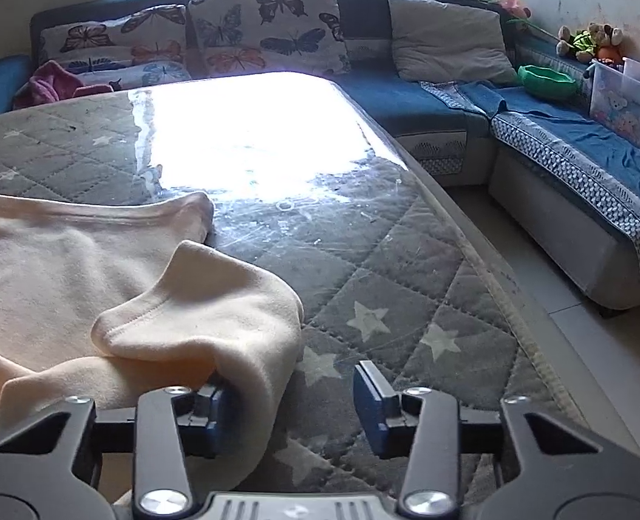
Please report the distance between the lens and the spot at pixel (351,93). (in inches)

roughly 59.5 in

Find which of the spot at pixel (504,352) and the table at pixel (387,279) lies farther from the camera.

the table at pixel (387,279)

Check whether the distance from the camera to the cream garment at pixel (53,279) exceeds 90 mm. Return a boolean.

true

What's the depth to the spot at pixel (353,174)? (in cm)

roughly 33.9 cm

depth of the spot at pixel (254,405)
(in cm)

roughly 12.7 cm

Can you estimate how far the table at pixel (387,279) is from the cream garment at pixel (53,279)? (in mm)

roughly 185 mm

